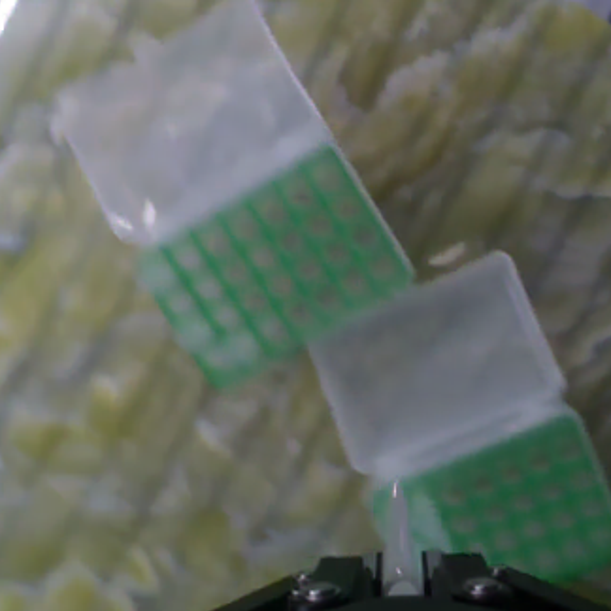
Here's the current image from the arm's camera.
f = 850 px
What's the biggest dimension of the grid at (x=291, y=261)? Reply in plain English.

Roughly 12.3 cm.

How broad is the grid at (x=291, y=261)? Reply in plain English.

Roughly 7.9 cm.

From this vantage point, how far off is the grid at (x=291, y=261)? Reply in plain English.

Close to 44.1 cm.

